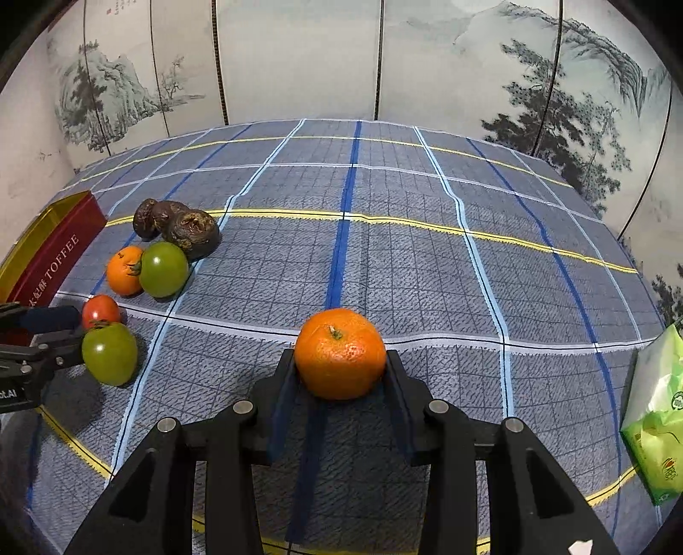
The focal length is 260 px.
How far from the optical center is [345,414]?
4.34 inches

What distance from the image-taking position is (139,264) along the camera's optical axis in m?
0.132

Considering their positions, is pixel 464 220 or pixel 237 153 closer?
pixel 464 220

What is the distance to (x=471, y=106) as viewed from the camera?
533 millimetres

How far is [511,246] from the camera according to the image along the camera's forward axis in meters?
0.190

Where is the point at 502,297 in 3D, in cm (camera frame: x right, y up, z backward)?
(11.2, -0.5, -15.5)

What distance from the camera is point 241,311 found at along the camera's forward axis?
0.483 feet

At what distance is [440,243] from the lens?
18.8 centimetres

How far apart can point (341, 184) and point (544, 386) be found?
237mm

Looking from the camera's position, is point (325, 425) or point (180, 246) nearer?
point (325, 425)

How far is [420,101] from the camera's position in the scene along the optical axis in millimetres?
586

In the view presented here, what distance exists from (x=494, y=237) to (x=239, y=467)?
23.4cm

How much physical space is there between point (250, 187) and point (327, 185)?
0.079m

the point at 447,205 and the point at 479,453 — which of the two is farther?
the point at 447,205

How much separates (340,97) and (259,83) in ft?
0.853

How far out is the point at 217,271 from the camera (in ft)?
0.551

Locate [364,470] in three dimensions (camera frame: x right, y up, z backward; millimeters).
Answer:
(11, -78, -93)
